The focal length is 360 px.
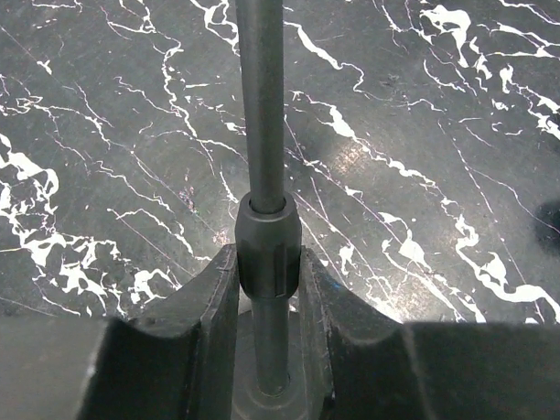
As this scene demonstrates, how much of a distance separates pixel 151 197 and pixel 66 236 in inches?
2.83

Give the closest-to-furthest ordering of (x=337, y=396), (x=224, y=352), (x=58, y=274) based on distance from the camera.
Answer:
(x=337, y=396)
(x=224, y=352)
(x=58, y=274)

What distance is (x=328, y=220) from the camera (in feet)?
0.884

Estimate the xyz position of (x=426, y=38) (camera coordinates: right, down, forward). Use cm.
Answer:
(11.8, -13.8, 28.8)

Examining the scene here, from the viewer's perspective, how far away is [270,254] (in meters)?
0.120

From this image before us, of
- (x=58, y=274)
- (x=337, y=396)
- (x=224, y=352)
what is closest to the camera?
(x=337, y=396)

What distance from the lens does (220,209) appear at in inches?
10.69

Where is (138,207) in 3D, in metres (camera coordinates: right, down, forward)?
(-0.109, -0.002, 0.273)

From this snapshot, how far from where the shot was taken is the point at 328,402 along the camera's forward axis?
6.8cm

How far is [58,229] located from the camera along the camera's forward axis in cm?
27.1

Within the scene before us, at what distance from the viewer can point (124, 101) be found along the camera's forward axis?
0.285 meters

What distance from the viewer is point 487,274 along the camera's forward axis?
262 mm

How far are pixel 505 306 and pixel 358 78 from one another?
203 millimetres

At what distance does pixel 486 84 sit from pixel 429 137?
0.064 metres

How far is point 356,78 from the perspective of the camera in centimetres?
28.4

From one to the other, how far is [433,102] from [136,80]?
23.7cm

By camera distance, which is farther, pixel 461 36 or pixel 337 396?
pixel 461 36

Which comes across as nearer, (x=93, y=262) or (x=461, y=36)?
(x=93, y=262)

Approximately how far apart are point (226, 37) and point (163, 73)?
59 millimetres

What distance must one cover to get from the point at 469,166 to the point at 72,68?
326 millimetres

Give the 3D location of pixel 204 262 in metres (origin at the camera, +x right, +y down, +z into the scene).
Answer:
(-0.056, 0.039, 0.266)

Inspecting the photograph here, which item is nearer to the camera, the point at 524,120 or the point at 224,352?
the point at 224,352

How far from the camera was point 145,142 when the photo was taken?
28.0 centimetres
